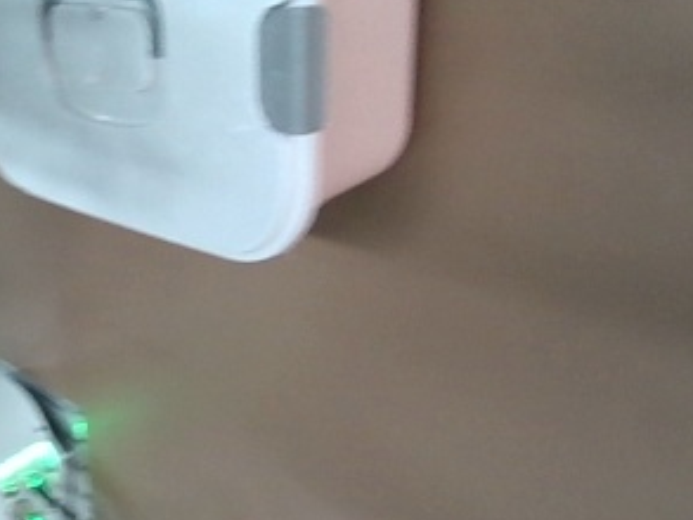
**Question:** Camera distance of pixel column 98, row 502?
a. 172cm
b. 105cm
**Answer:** b. 105cm

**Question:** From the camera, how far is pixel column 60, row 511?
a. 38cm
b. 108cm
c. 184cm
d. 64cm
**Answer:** b. 108cm

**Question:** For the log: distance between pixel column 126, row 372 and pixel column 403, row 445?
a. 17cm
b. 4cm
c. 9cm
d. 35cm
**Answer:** d. 35cm

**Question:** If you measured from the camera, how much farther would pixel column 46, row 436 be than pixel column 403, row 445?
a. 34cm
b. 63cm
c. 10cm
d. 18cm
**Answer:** a. 34cm

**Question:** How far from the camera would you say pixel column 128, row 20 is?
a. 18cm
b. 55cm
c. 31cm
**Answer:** b. 55cm

